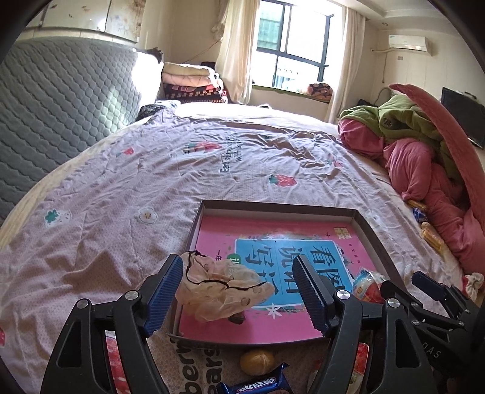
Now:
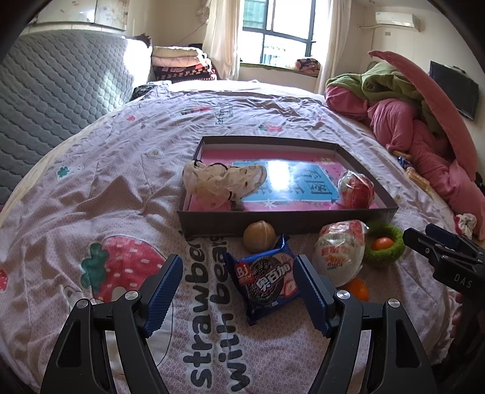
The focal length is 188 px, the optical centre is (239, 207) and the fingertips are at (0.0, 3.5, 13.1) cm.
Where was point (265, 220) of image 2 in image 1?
[265, 349]
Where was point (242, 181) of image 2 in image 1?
[243, 300]
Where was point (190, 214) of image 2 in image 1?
[182, 339]
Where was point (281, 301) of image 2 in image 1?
out of view
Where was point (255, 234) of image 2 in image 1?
[253, 366]
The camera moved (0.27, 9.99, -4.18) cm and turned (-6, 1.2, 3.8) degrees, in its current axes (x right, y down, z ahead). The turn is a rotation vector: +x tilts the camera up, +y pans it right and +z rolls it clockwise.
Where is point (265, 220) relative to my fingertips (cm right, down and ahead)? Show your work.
In image 1: (265, 349)
Lens distortion: too large to triangulate
Depth by eye: about 19.4 cm
Right of the camera = (x - centre x) * depth / focal length = (265 - 239) * 19.4 / 188 = 2.7 cm
Down from the camera = (y - centre y) * depth / focal length = (220 - 207) * 19.4 / 188 = 1.3 cm
Offset = (right, down, depth) - fingertips = (2.7, 1.3, 19.4) - (0.0, 3.5, 13.1) = (2.7, -2.2, 6.3) cm
Between the fingers? no
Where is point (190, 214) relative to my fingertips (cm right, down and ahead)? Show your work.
In image 1: (182, 339)
Lens distortion: too large to triangulate
Depth by eye: about 18.6 cm
Right of the camera: about -5.0 cm
Down from the camera: about 0.7 cm
Offset = (right, down, depth) - fingertips = (-5.0, 0.7, 18.6) - (0.0, 3.5, 13.1) = (-5.0, -2.8, 5.5) cm
Between the fingers? no
